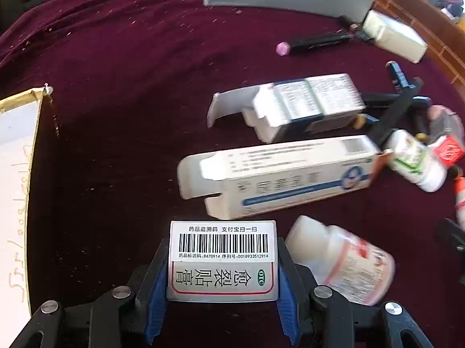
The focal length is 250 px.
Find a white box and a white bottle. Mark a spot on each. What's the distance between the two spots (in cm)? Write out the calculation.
White box: pixel (255, 180), depth ≈ 13.3 cm
White bottle: pixel (413, 160), depth ≈ 15.4 cm
Offset in the image plane ≈ 13.6 cm
Depth offset = 15.4 − 13.3 = 2.1 cm
Distance = √(offset in the image plane² + depth offset²) = √(13.6² + 2.1²) = 13.8 cm
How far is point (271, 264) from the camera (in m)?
0.092
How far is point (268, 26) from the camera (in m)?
0.274
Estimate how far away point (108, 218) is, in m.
0.139
